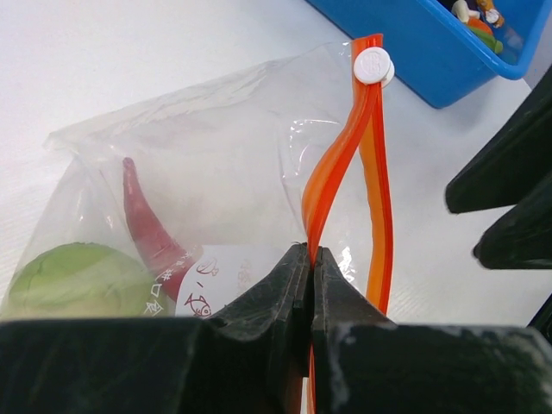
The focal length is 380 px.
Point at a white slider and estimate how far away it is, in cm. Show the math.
Position in the image: (373, 65)
Endpoints: (373, 47), (373, 84)
Size in pixels = 84 − 47 = 37 px
Real size ≈ 1.4 cm
Distance = focal length × real size ÷ size in pixels = 380 × 1.4 ÷ 37 = 14.4 cm
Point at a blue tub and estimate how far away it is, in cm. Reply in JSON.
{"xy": [439, 61], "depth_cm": 47.5}
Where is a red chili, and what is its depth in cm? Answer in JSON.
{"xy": [145, 228], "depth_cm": 33.2}
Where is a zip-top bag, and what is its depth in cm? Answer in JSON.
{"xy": [214, 147], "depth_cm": 38.7}
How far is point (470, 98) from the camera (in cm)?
59.4
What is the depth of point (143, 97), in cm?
37.6
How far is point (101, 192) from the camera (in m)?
0.328
